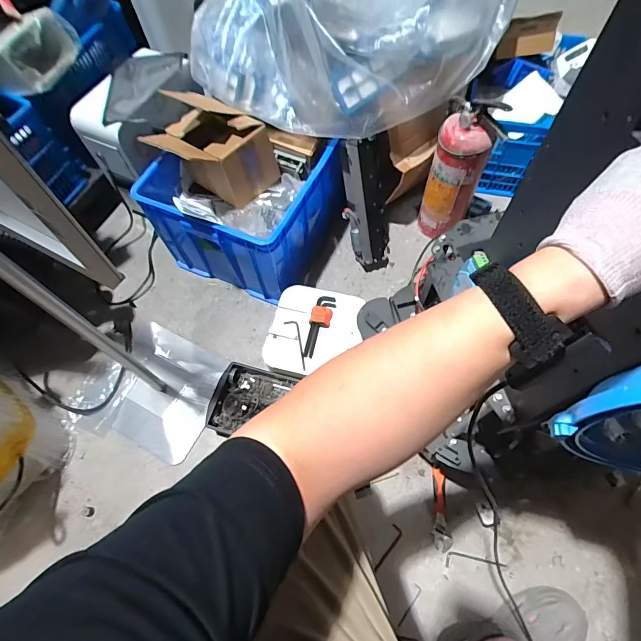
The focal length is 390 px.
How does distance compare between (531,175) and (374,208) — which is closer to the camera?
(531,175)

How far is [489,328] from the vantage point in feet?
0.821

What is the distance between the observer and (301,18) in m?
0.861

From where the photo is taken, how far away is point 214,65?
990mm

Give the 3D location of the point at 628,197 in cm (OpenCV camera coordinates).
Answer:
(18.1, -7.2, 22.8)

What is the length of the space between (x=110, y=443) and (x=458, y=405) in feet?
3.319

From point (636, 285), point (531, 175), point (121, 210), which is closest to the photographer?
point (636, 285)

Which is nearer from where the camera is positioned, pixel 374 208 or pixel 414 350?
pixel 414 350

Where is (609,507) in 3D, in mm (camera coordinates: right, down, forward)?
(631, 407, 849)

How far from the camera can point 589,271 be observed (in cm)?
23.2

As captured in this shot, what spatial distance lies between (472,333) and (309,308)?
79.0 centimetres

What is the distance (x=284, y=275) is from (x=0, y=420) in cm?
69.0

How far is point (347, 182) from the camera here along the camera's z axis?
1082 millimetres

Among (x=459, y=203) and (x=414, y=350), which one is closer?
(x=414, y=350)

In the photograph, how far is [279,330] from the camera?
993mm

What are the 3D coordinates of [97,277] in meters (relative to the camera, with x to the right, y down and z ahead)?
(-0.238, -0.045, 0.414)

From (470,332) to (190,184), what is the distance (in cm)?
110.6

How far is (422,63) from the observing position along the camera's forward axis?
2.902 feet

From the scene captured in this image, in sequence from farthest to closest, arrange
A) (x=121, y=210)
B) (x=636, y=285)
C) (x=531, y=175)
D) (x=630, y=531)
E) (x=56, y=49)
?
(x=121, y=210) → (x=56, y=49) → (x=630, y=531) → (x=531, y=175) → (x=636, y=285)

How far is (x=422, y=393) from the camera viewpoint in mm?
256

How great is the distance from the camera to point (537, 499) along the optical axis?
0.882 meters

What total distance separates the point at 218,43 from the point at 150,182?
38.6cm

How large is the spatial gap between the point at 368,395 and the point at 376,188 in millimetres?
915
